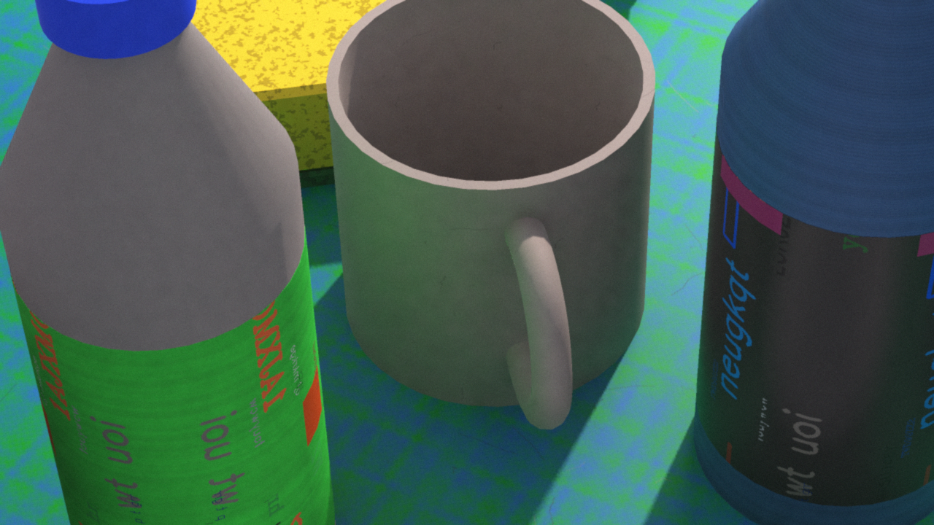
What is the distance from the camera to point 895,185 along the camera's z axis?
46.6cm

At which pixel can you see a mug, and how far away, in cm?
[497,236], 54.2 cm

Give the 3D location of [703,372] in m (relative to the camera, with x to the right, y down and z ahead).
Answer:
(0.058, 0.027, 0.550)

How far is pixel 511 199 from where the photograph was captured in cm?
53.4

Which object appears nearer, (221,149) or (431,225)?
(221,149)

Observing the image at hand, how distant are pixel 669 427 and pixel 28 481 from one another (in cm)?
16.5

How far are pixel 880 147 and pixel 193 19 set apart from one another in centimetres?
24.8

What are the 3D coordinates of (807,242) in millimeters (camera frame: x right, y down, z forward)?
(74, -4, 484)

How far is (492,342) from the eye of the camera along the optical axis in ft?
1.867

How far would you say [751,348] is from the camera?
518 millimetres

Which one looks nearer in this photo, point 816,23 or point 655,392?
point 816,23

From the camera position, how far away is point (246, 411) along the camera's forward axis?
47.2cm

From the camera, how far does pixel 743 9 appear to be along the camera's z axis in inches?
27.56

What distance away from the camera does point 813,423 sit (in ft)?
1.714

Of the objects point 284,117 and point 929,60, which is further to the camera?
point 284,117

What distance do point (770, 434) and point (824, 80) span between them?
104 mm

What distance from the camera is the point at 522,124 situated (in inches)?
24.45
